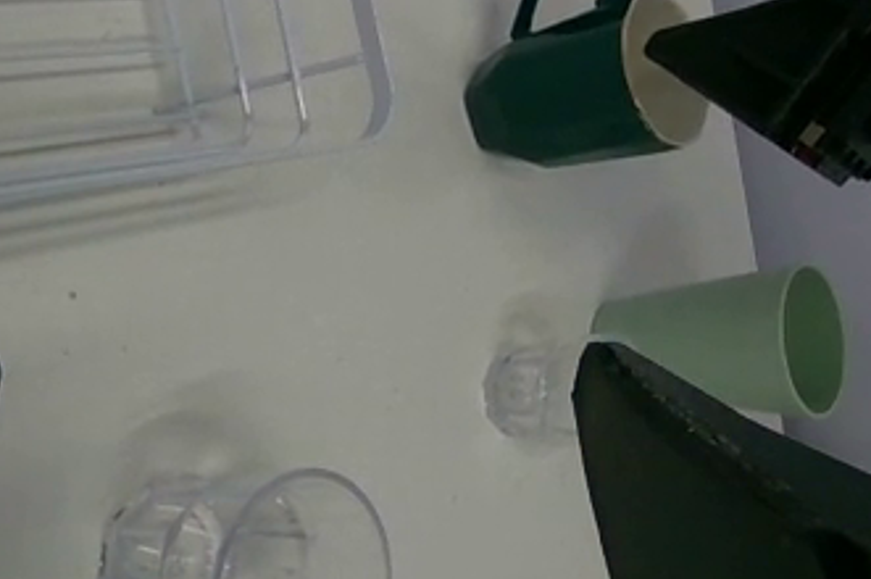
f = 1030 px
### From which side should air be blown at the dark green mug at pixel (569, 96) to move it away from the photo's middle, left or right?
left

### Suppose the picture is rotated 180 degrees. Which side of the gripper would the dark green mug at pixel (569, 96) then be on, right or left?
left

